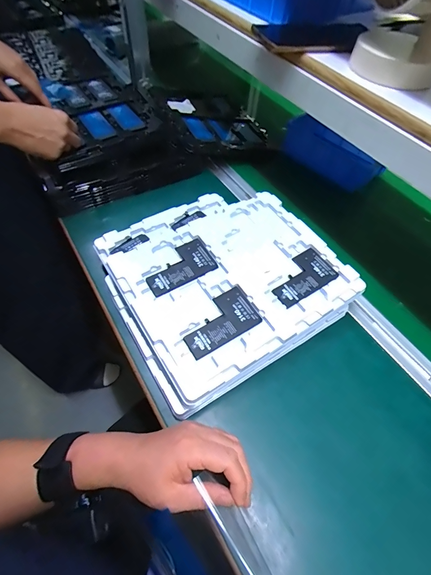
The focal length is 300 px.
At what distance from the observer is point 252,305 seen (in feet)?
1.25

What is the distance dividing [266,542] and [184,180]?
55.4 centimetres

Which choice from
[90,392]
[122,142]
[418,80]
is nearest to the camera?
[418,80]

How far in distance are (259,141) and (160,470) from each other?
0.64m

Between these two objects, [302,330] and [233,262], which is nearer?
[302,330]

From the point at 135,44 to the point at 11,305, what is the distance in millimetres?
729

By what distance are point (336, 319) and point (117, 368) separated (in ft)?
2.81

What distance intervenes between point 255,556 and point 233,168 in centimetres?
60.1

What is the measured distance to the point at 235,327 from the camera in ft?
1.20

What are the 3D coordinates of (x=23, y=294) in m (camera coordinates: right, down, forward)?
(-0.520, 0.019, 0.818)

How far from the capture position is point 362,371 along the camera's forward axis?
388mm

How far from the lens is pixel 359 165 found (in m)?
0.57

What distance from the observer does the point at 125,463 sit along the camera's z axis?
0.28 m

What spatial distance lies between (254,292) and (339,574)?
29.9 cm

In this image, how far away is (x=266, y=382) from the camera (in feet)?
1.23

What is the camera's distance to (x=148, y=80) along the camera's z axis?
762 millimetres

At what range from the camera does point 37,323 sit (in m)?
0.91

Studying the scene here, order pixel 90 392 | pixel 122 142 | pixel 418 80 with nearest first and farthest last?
pixel 418 80 < pixel 122 142 < pixel 90 392

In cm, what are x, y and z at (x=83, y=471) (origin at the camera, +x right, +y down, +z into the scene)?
(-12.9, 18.0, 29.6)

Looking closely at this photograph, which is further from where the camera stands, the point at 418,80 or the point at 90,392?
the point at 90,392

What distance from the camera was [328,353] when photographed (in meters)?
0.40

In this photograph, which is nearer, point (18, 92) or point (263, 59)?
point (263, 59)

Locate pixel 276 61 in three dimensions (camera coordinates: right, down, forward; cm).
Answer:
(8.4, -31.1, 41.6)
